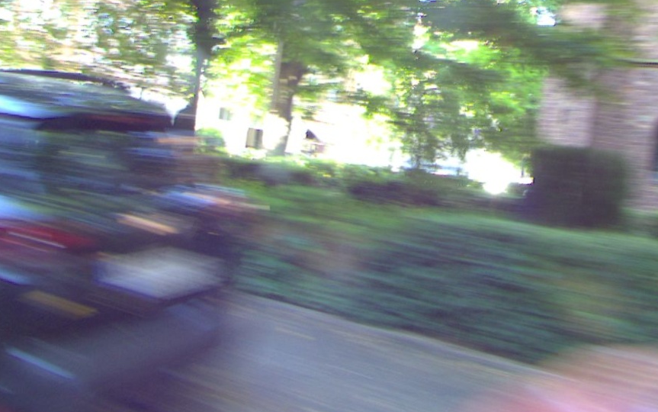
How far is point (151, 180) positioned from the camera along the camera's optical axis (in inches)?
130

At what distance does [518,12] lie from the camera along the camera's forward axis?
28.0 ft

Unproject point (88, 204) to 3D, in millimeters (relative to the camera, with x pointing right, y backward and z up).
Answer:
(-933, -2980, 11)

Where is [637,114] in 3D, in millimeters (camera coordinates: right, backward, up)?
(8906, -21174, 2547)

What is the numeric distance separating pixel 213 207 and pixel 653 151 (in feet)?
65.9

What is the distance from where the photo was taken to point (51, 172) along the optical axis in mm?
3133

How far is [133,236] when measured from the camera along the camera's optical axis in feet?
10.4

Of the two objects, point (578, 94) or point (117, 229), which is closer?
point (117, 229)

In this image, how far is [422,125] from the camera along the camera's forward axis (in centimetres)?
842

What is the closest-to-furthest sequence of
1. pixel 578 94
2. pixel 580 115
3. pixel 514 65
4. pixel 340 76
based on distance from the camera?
1. pixel 578 94
2. pixel 514 65
3. pixel 340 76
4. pixel 580 115

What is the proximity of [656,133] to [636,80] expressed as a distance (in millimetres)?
1579

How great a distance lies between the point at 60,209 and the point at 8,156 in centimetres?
30

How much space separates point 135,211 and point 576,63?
22.5ft

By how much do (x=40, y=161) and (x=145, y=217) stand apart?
452mm

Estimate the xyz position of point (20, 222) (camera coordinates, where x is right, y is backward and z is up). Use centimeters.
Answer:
(-114, -287, -6)

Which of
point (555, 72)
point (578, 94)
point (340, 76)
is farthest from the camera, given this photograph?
point (340, 76)

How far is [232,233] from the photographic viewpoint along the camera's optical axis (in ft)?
13.0

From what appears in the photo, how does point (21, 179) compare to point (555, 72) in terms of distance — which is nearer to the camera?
point (21, 179)

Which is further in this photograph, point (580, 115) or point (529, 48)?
point (580, 115)

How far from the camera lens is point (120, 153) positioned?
3437 millimetres

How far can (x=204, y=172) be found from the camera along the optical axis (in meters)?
3.70

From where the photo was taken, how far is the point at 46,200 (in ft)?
9.72

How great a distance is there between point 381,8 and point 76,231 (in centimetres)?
1210
